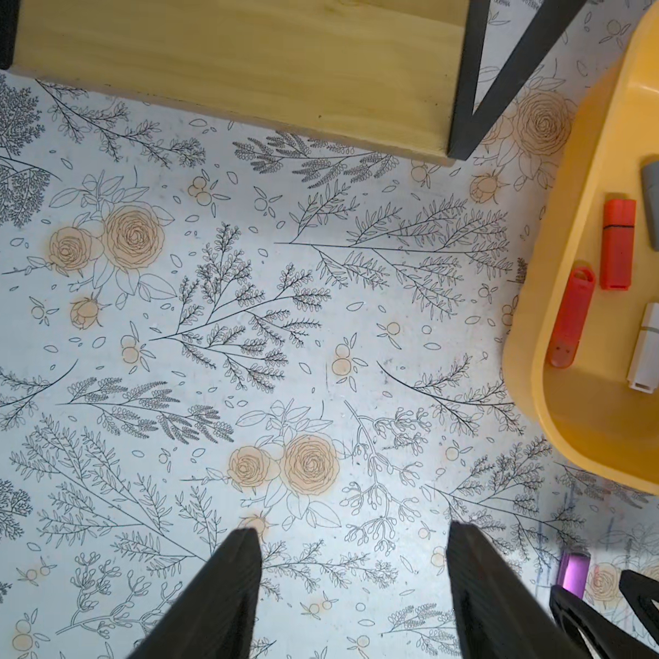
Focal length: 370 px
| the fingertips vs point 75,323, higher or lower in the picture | lower |
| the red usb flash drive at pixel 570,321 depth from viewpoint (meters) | 0.243 |
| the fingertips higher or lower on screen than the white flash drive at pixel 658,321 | lower |
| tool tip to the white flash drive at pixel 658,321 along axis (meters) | 0.158 |
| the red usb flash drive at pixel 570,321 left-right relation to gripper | right |
